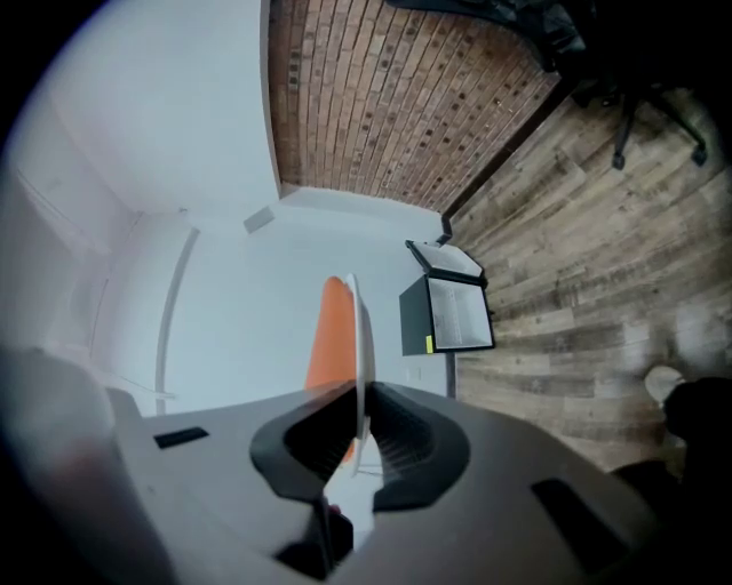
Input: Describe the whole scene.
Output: A wide-angle, sideways view shows a room with white walls, a brick section and a wood-look floor. A gripper in the foreground holds a thin white object, with something orange beside it. A small black fridge stands open against the wall, and part of a black office chair is visible.
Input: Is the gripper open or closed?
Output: The gripper is closed on a thin white object.
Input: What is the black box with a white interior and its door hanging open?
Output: A small fridge
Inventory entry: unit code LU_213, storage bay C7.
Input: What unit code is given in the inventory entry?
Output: The unit code is LU_213.
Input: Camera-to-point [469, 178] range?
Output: about 965 mm
